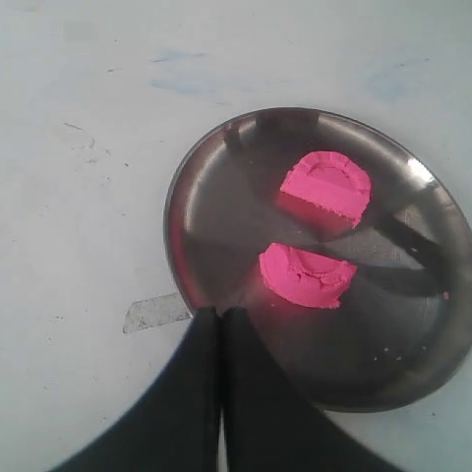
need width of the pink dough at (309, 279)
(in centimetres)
3.7

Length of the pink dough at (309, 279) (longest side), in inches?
2.5

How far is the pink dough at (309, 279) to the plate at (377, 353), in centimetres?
7.4

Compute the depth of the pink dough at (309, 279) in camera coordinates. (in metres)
0.336

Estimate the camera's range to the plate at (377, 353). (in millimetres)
347

